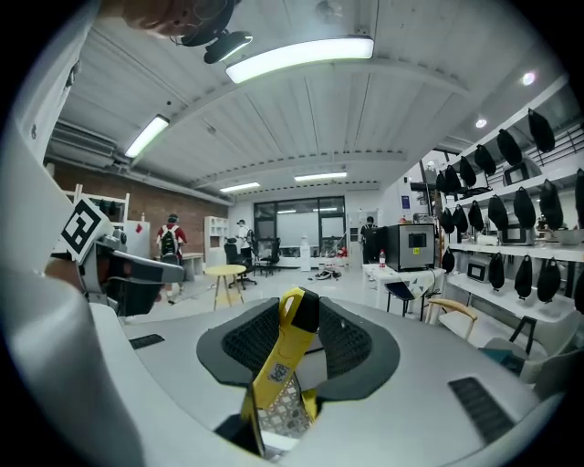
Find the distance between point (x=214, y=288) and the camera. Approximately 267.1 cm.
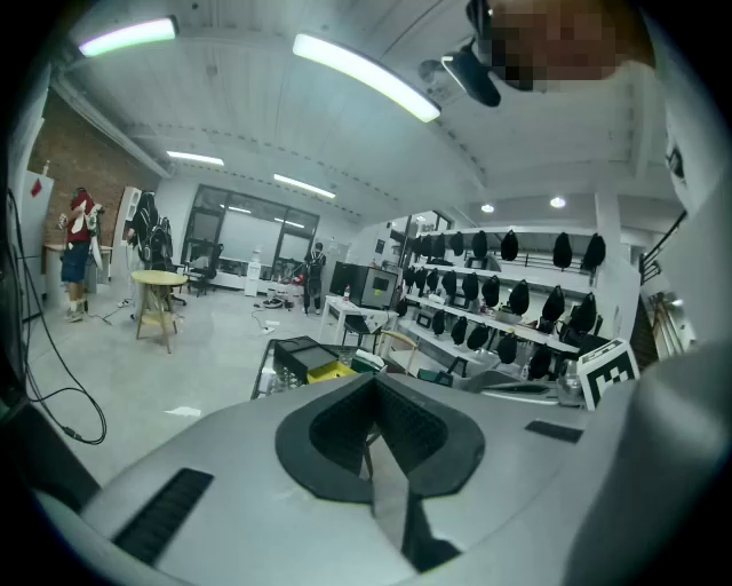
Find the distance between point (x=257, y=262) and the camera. Approximately 375.6 cm.
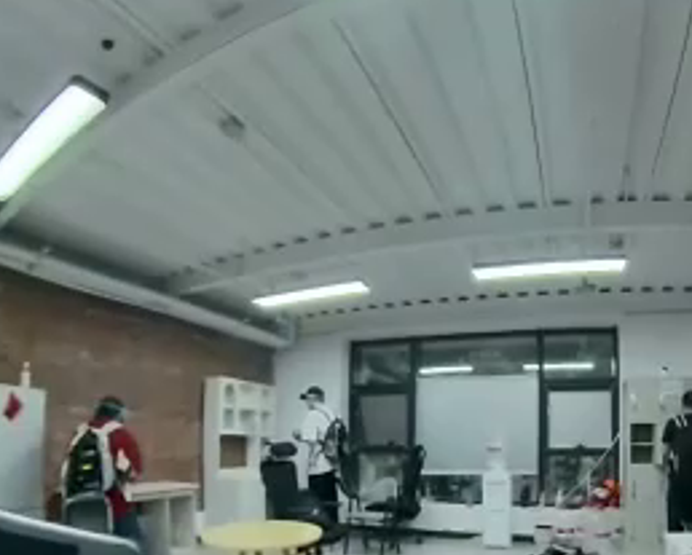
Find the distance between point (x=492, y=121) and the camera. Approximately 224.7 cm.
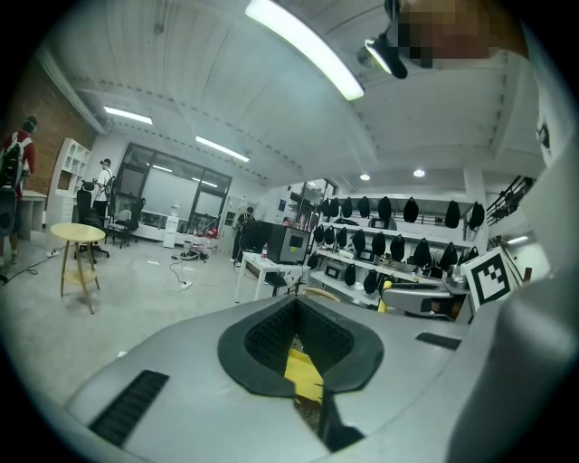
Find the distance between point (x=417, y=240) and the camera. Approximately 114.0 cm.
